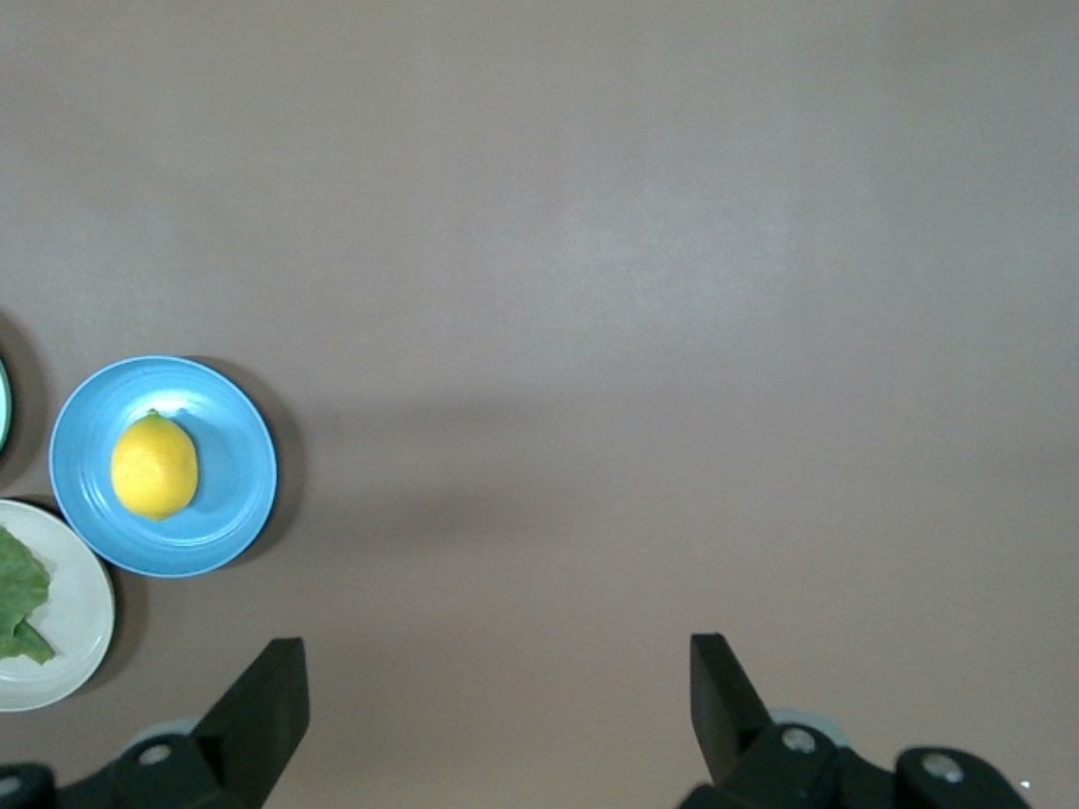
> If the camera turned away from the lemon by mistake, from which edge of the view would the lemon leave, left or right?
left
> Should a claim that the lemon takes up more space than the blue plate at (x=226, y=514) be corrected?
yes
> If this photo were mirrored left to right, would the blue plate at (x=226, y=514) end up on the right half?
yes
